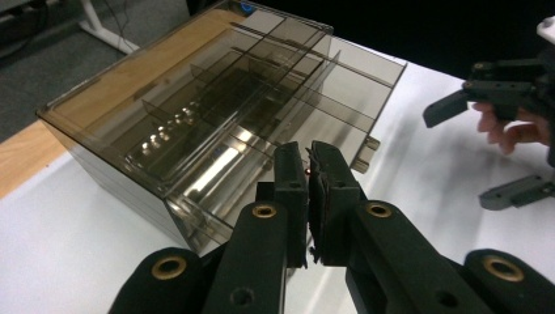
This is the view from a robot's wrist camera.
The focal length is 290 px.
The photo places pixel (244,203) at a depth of 278 mm.
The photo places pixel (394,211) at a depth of 74 mm.
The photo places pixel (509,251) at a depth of 259 mm.
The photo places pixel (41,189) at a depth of 280 mm.
